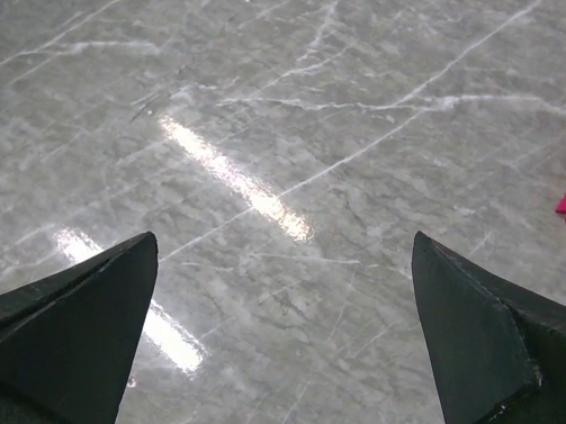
Q: How far is pixel (479, 19) from me, looking through this camera?
[a] 86.9 centimeters
[b] 41.3 centimeters
[c] 384.6 centimeters
[d] 182.8 centimeters
A: b
Q: Distance between pixel (283, 241) and pixel (231, 216) please
[a] 18.6 centimeters
[b] 5.2 centimeters
[c] 9.8 centimeters
A: b
Q: Report the depth value at pixel (141, 64).
[a] 176.6 centimeters
[b] 45.0 centimeters
[c] 89.1 centimeters
A: b
